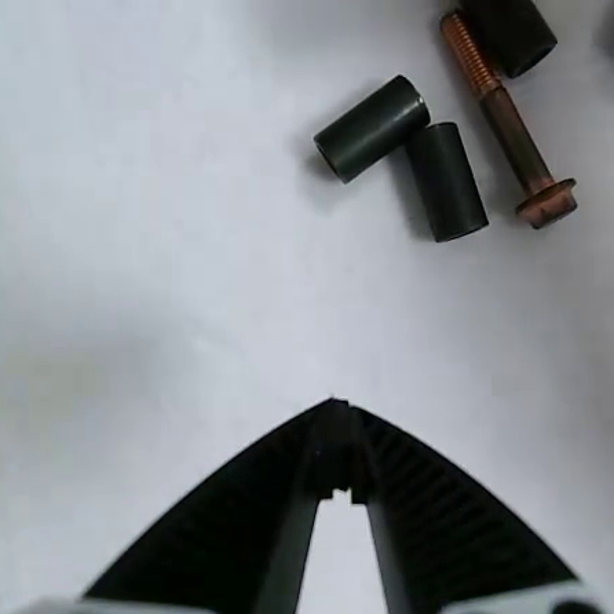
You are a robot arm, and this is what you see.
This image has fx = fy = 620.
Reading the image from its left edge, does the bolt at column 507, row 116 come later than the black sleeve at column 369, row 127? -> yes
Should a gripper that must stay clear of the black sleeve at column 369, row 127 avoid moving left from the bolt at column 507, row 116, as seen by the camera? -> yes
